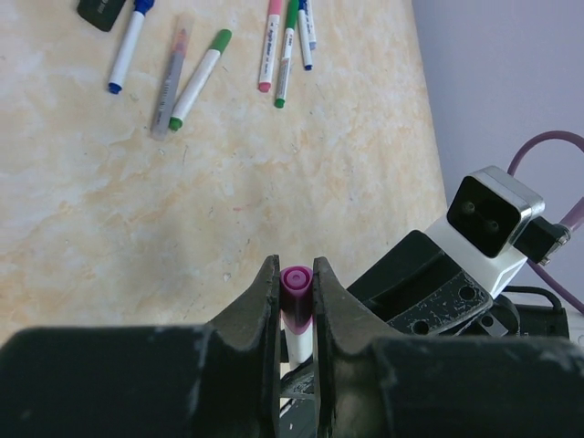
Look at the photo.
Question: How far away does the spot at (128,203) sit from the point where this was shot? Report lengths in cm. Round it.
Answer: 28

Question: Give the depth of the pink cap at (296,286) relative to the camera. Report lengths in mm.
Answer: 122

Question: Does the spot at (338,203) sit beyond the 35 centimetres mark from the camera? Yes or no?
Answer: Yes.

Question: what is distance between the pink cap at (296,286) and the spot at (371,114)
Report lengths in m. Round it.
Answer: 0.49

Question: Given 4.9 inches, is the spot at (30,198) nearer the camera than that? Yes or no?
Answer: No.

